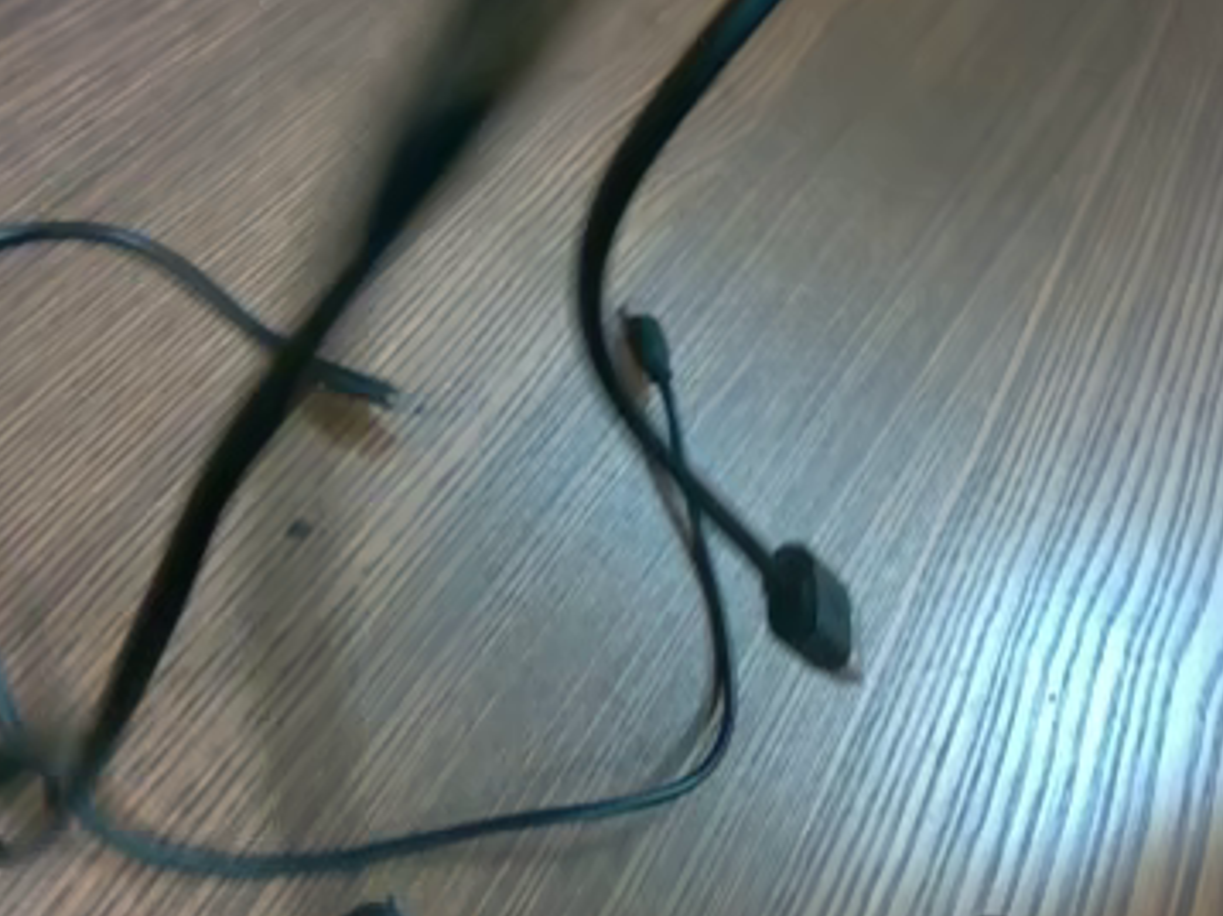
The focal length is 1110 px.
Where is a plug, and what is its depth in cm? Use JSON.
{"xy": [807, 593], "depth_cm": 31.3}
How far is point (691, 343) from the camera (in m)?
0.325
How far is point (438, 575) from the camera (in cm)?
26.5
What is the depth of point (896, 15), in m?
0.427
